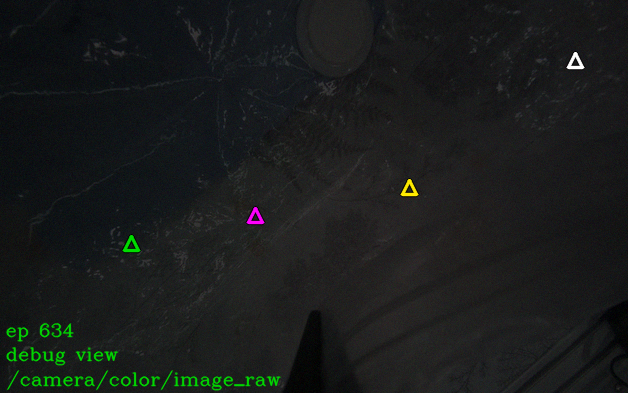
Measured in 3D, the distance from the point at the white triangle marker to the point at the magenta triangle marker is thirty-one centimetres.
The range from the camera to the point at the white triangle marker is nineteen centimetres.
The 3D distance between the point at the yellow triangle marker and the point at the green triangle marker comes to twenty-three centimetres.
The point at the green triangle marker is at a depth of seventeen centimetres.
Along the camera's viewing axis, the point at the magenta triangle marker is eighteen centimetres out.
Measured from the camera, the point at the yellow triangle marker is nineteen centimetres away.
